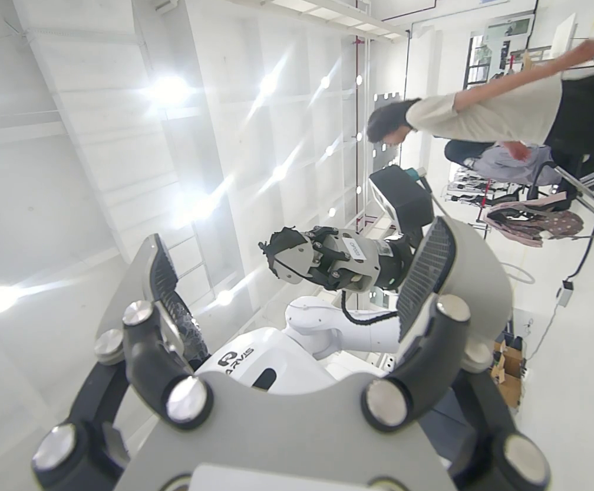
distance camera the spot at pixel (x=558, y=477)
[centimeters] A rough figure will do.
Roughly 237 cm from the viewpoint.

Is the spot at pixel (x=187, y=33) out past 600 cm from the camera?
no

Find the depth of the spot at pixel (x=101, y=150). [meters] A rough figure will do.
I'd say 3.73 m.

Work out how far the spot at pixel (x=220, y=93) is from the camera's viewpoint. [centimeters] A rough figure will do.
456 cm.

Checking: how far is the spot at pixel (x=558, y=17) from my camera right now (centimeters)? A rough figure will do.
About 414 cm.

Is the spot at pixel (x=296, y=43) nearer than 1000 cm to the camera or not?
yes

